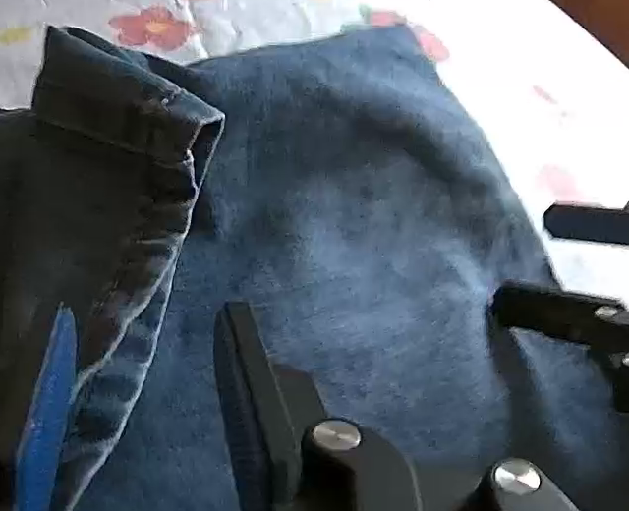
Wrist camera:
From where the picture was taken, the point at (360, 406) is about 18 centimeters away.
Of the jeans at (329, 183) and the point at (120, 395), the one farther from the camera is the jeans at (329, 183).
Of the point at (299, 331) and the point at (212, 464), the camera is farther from the point at (299, 331).
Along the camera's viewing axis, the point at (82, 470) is 13 centimeters out.
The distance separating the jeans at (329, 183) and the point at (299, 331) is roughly 6 centimeters.
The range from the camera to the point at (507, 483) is 8 centimeters.
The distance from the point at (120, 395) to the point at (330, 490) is 9 centimeters.
